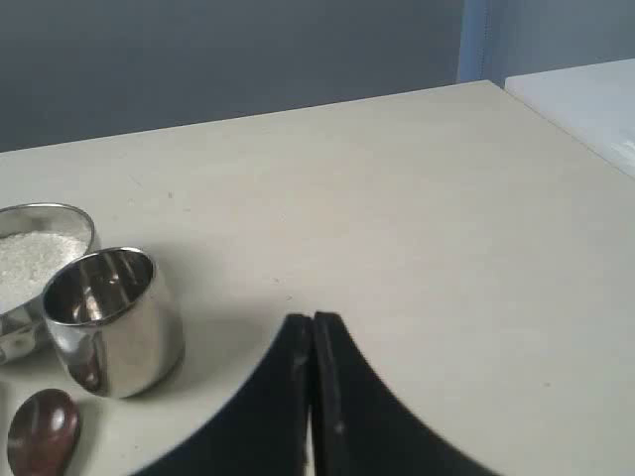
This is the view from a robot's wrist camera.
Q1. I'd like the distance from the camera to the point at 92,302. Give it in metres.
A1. 0.309

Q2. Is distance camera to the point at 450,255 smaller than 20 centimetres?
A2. No

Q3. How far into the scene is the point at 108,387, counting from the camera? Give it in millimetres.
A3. 285

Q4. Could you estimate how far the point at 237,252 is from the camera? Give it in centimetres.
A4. 42.1

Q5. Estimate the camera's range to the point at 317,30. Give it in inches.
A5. 33.3

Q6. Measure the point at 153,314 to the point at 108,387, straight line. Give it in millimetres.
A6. 51

